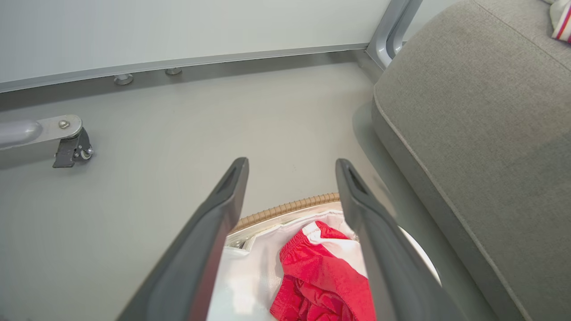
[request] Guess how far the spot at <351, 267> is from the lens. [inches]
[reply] That's 9.7 in.
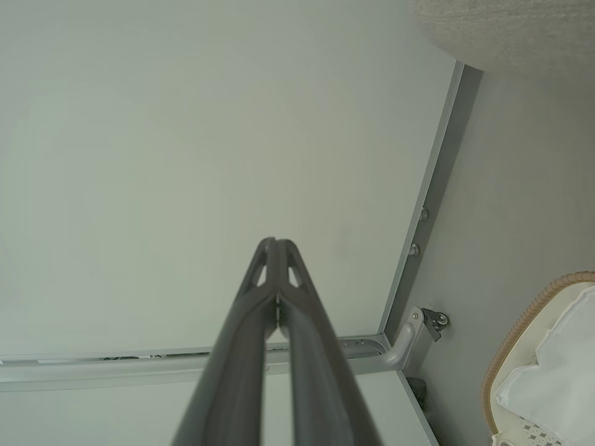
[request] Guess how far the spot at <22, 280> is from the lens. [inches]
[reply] That's 25.9 in.
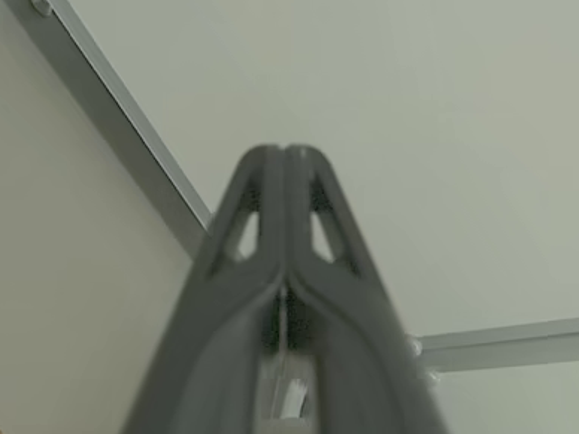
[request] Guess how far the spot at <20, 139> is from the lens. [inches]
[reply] That's 27.0 in.
